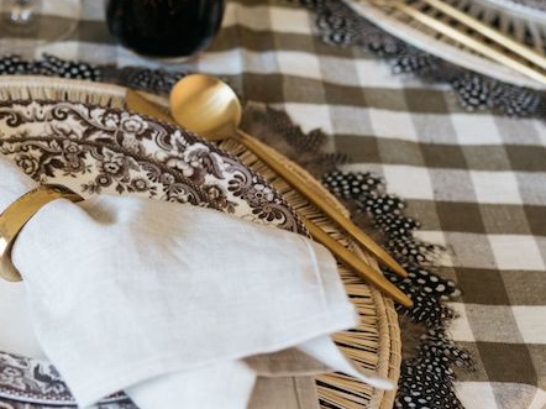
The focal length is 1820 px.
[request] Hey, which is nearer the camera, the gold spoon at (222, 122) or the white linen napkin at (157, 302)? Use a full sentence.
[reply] Of the gold spoon at (222, 122) and the white linen napkin at (157, 302), the one in front from the camera's view is the white linen napkin.
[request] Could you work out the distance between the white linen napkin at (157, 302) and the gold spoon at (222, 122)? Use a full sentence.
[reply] The segment joining the white linen napkin at (157, 302) and the gold spoon at (222, 122) has a length of 23.9cm.
